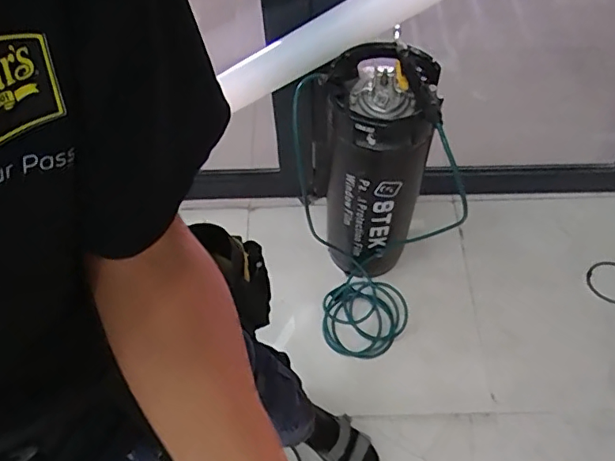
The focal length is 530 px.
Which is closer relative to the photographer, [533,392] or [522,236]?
[533,392]

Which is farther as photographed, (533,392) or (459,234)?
(459,234)

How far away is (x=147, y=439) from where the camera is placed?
46.7 cm

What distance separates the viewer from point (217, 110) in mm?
359

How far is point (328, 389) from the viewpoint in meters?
1.40

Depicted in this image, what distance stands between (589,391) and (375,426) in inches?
21.56

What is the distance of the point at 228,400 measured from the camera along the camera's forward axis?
327 mm

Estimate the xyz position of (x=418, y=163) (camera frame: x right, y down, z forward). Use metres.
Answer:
(0.223, -0.134, 1.059)

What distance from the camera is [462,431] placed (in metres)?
1.21

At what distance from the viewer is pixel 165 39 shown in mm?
328

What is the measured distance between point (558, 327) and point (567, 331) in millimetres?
23

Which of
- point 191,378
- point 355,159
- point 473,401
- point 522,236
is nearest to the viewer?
point 191,378

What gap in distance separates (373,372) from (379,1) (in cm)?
109.5

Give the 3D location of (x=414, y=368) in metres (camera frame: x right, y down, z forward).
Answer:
(0.278, 0.358, 1.370)

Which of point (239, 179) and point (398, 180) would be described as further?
point (239, 179)

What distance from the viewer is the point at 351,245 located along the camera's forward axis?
127.3 centimetres

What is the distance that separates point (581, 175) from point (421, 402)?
2.545 feet

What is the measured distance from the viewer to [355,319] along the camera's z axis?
53.64 inches

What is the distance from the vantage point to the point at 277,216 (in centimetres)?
153.6

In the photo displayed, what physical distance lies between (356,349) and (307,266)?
296 mm

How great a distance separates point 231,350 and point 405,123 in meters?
0.67

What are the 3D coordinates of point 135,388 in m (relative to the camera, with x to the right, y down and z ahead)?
(-0.109, 0.101, 0.335)

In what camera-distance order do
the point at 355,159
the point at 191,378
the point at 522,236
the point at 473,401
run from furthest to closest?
the point at 522,236 → the point at 473,401 → the point at 355,159 → the point at 191,378
